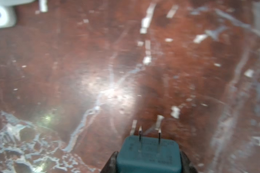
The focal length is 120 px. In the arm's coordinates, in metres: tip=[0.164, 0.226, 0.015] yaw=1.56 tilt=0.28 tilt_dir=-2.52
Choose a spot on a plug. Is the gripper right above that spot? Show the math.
Plug: at (147, 166)
Spot straight below the gripper: (145, 157)
Error right in the image ≈ 0.004 m
Error up in the image ≈ 0.012 m, ignoring height (the point only appears below the landing spot because of the viewpoint)
Image right, in the arm's axes = (cos(yaw), sin(yaw)) = (cos(1.56), sin(1.56)) = (0.011, 1.000)
Image up, in the arm's axes = (-sin(yaw), cos(yaw)) = (-1.000, 0.011)
Move = error right * image right + error up * image up = 0.004 * (0.011, 1.000) + 0.012 * (-1.000, 0.011) = (-0.012, 0.004) m
New position = tip + move = (0.164, 0.226) + (-0.012, 0.004) = (0.152, 0.230) m
Distance to move = sqrt((-0.012)^2 + 0.004^2) = 0.013 m
Lined up (within 0.02 m)? 0.013 < 0.02, so yes
